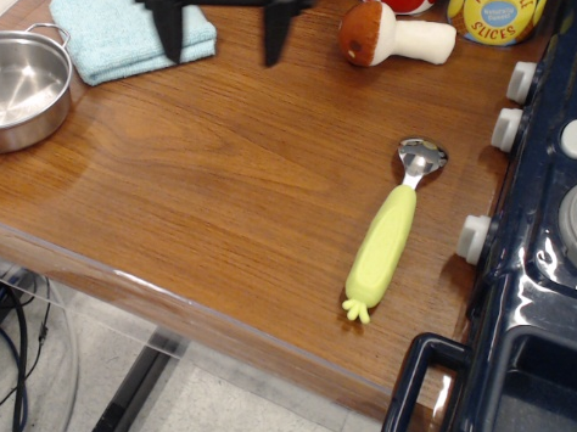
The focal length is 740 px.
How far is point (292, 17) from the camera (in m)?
0.40
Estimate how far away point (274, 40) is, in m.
0.41
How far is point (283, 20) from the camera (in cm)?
40.3
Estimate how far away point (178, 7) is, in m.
0.42
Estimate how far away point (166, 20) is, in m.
0.41
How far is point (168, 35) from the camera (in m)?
0.42
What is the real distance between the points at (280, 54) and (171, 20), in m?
0.07
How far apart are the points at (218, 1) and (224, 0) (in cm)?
0.4
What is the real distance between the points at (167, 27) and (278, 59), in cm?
6.6
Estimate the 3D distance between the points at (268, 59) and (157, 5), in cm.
7.2
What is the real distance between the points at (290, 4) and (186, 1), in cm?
5.8
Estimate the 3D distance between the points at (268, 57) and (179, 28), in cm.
5.4
